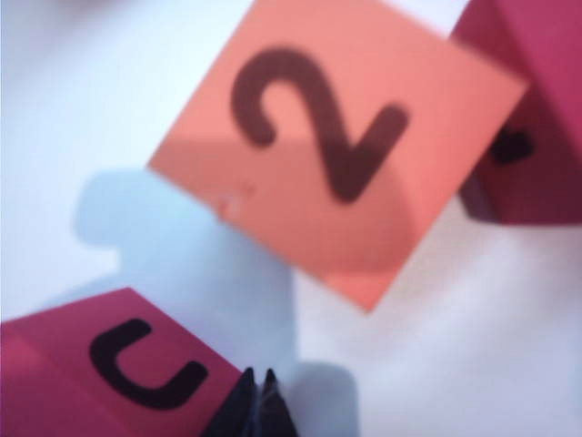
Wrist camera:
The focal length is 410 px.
[request] Guess how far point column 135, row 413 is from the lens.
[a] 0.6 in
[b] 1.8 in
[c] 1.0 in
[d] 3.1 in
[reply] d
[request] So how far is point column 105, row 49 from point column 392, row 238?
[a] 4.5 in
[b] 12.8 in
[c] 7.6 in
[d] 2.7 in
[reply] a
[request] Find the depth of point column 401, row 100.
[a] 1.5 in
[b] 2.9 in
[reply] b
[request] the depth at point column 287, row 190?
[a] 1.8 in
[b] 3.0 in
[c] 1.0 in
[reply] b
[request] Tell me the distance between the camera and point column 105, row 49.
[a] 5.3 in
[b] 2.6 in
[reply] a
[request] am i right that point column 27, row 330 is further from camera than point column 112, row 86
[a] No
[b] Yes
[reply] a
